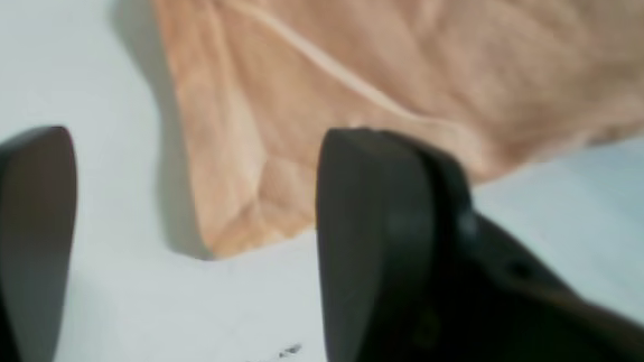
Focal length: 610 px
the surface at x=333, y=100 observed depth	20.7 centimetres.
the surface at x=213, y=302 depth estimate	19.6 centimetres.
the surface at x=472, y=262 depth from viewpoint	8.5 centimetres.
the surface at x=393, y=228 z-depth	8.4 centimetres.
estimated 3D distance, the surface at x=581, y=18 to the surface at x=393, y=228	15.2 centimetres.
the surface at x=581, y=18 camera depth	20.8 centimetres.
